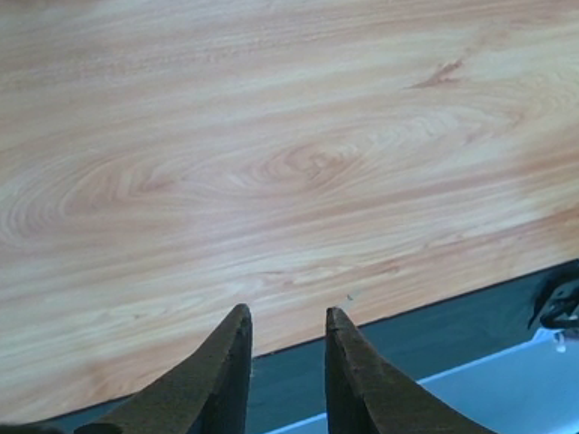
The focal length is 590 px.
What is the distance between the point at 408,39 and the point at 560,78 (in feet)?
0.342

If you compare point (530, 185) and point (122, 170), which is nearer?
point (122, 170)

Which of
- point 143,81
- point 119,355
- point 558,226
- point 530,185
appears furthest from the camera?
point 558,226

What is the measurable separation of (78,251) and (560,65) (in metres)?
0.248

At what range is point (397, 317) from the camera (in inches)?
16.65

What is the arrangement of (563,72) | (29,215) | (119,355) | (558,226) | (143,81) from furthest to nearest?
(558,226) > (119,355) > (563,72) > (29,215) > (143,81)

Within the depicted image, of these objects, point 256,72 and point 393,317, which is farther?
point 393,317

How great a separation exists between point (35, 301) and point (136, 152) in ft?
0.318

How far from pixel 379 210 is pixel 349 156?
0.053 meters

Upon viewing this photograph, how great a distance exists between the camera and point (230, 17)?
0.686 feet

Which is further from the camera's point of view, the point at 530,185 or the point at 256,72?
the point at 530,185

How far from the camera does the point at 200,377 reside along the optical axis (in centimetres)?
9.5

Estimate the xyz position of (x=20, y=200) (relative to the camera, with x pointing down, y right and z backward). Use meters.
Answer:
(-0.006, -0.107, -0.232)

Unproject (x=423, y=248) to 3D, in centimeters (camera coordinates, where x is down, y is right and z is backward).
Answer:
(2.0, 8.5, -37.1)

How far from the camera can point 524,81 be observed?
29.1cm

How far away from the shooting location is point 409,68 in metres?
0.257

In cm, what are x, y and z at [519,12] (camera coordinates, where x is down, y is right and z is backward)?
(-8.9, 10.0, -25.7)

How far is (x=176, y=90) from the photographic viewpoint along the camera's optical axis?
8.77 inches

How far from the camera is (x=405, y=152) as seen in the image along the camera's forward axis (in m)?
0.297

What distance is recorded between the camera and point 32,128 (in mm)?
212

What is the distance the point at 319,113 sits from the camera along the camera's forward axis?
0.843ft

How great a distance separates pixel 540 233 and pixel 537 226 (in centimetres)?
1.4
